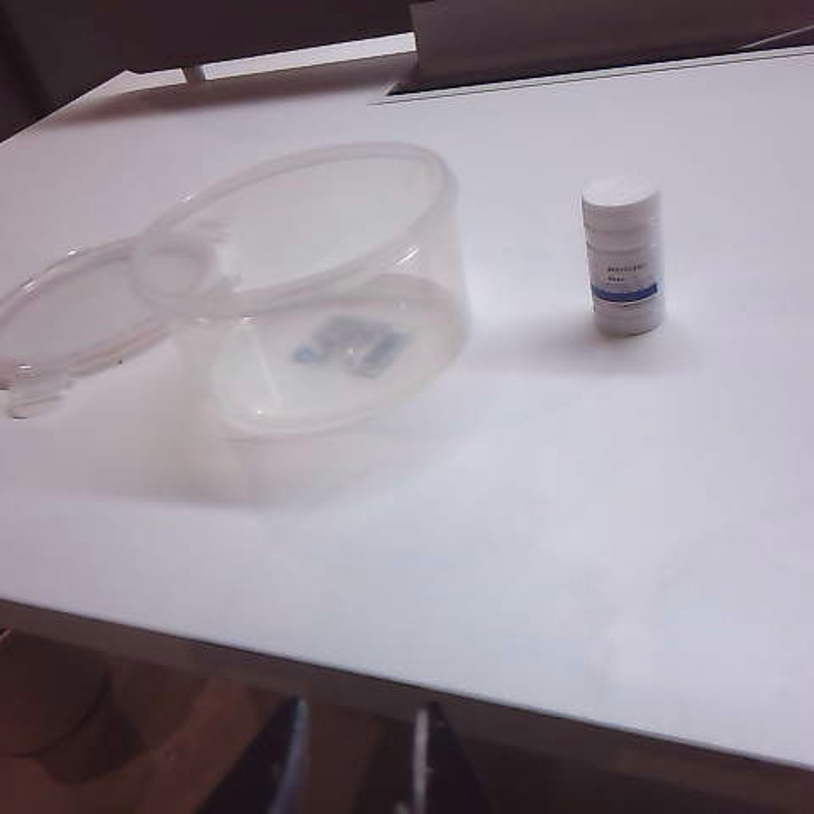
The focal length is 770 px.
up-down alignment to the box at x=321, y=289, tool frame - down: 3.8 centimetres
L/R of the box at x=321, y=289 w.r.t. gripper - left
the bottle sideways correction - right: 8.5 centimetres
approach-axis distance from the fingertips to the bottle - 25.0 centimetres
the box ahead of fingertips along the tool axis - 21.9 centimetres
